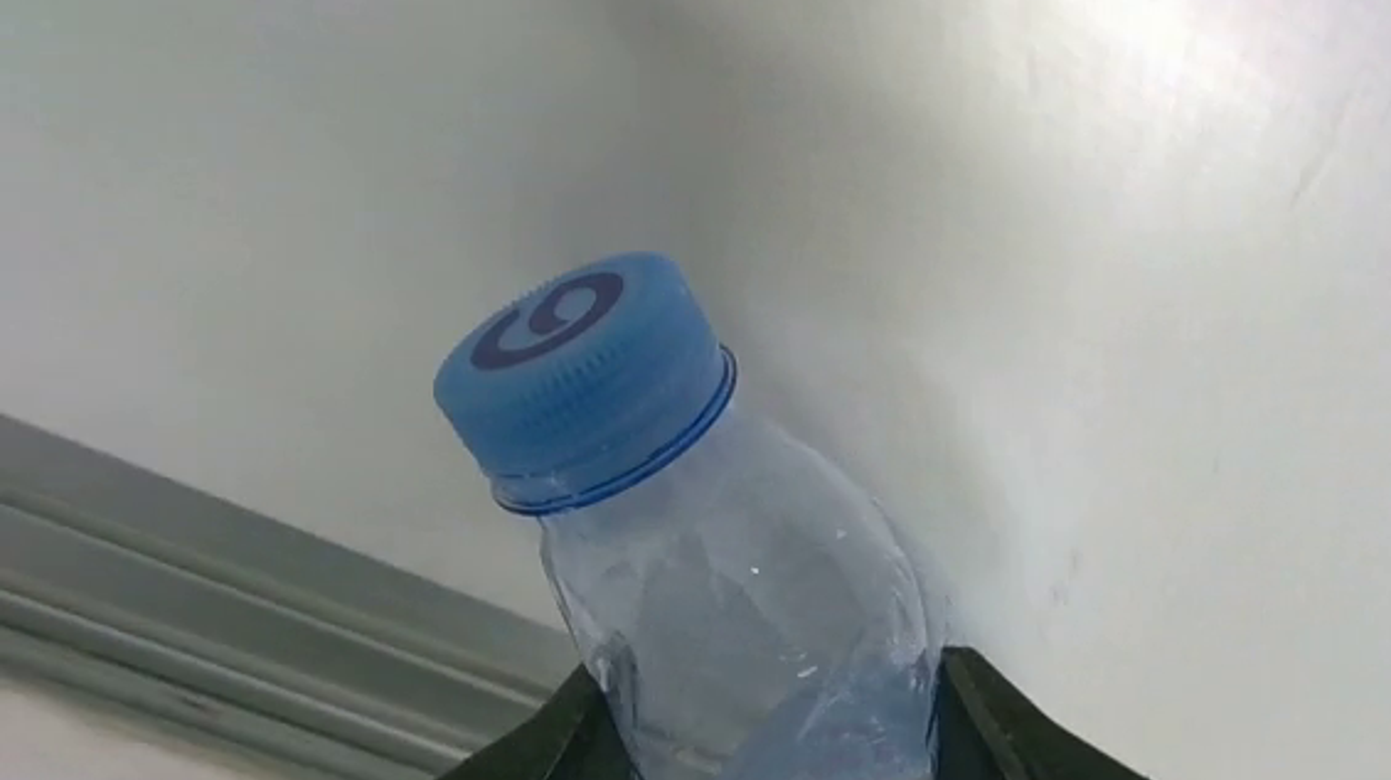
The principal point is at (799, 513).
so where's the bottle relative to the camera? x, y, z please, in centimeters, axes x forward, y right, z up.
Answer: (12.8, -0.8, -1.1)
